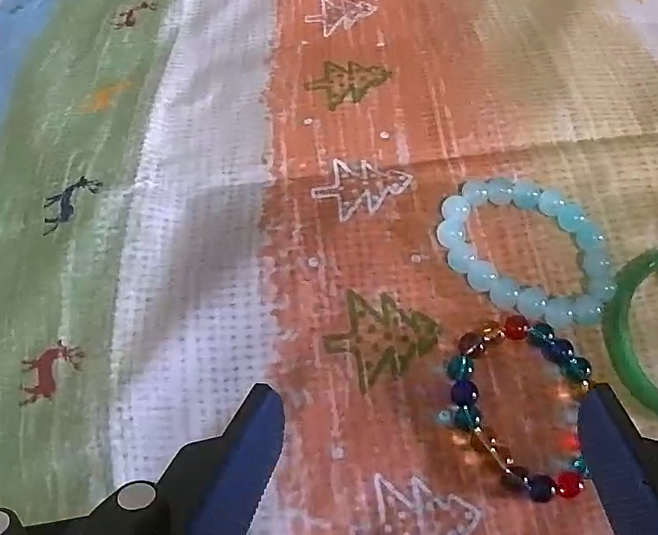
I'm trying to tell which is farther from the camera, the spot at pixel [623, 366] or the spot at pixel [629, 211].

the spot at pixel [629, 211]

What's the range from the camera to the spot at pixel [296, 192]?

about 8.9 inches

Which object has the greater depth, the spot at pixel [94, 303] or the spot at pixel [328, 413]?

the spot at pixel [94, 303]

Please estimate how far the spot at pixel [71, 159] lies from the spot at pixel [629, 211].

about 10.7 inches

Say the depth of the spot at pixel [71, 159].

about 10.0 inches

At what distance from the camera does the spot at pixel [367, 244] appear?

about 8.3 inches

